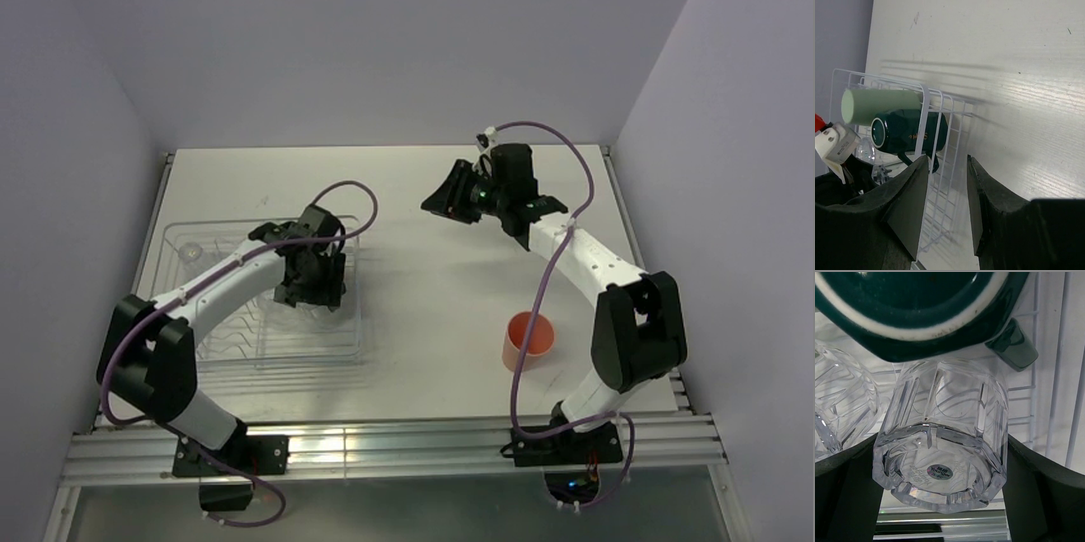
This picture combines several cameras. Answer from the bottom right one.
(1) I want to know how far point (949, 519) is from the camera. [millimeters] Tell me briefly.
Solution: Point (949, 519) appears at a camera distance of 322 millimeters.
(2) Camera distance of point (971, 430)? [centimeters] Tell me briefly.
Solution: The camera is separated from point (971, 430) by 9.5 centimeters.
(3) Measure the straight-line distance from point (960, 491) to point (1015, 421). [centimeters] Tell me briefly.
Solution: Point (1015, 421) lies at a distance from point (960, 491) of about 13.6 centimeters.
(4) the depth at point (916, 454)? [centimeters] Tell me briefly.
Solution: The depth of point (916, 454) is 10.2 centimeters.
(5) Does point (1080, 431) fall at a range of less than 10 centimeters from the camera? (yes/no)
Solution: no
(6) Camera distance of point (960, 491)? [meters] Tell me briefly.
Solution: Along the camera's viewing axis, point (960, 491) is 0.113 meters out.
